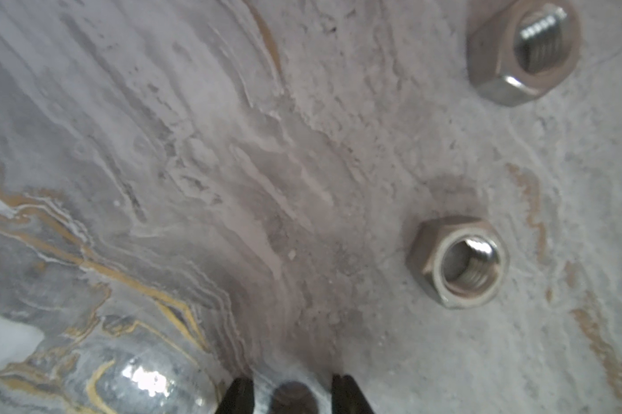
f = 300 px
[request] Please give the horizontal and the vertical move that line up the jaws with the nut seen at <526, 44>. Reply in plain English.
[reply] Translate 0.069 meters right and 0.091 meters up.
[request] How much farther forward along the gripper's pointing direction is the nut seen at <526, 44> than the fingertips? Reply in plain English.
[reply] That'd be 0.038 meters.
